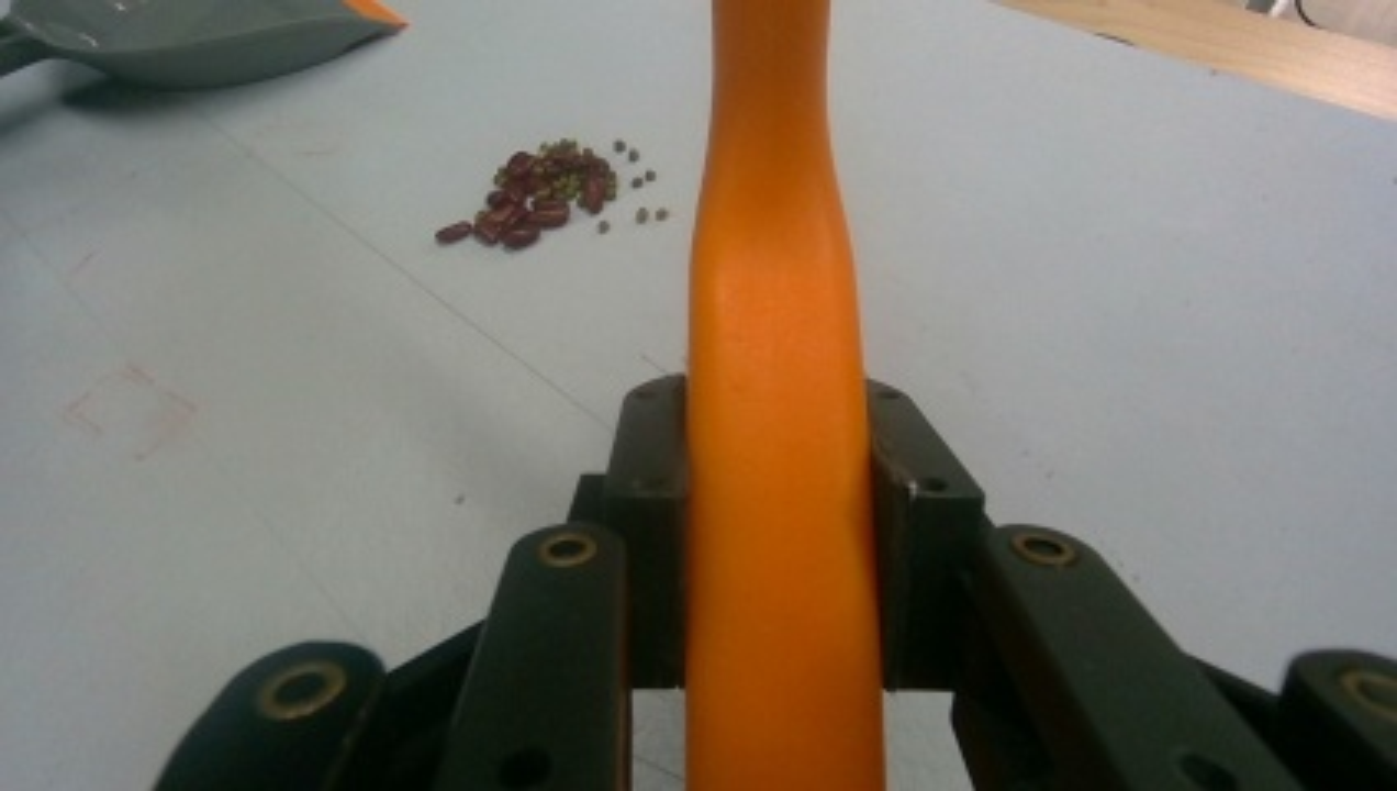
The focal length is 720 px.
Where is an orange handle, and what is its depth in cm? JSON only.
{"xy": [782, 575], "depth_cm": 7.9}
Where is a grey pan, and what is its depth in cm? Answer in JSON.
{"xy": [176, 44], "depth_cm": 35.5}
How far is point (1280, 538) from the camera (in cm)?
19.4
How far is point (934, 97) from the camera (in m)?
0.317
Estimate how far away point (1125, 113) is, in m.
0.300
